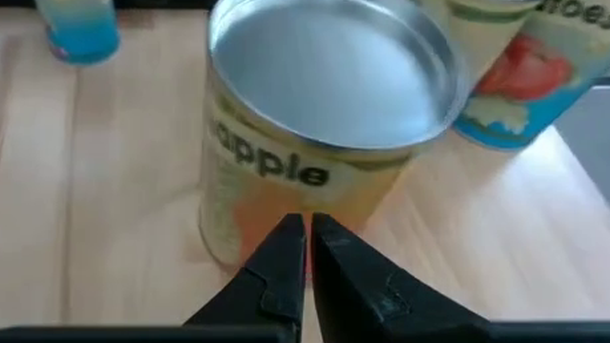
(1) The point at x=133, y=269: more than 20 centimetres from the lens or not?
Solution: yes
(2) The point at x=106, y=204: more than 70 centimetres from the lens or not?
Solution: no
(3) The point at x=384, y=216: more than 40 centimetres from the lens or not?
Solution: no
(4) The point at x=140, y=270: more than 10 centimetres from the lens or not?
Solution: yes
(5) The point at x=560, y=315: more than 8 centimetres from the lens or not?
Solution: yes
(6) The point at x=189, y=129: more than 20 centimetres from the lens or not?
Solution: yes
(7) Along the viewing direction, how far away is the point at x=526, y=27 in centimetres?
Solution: 19.5 centimetres
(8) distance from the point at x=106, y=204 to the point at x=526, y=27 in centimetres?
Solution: 30.0 centimetres
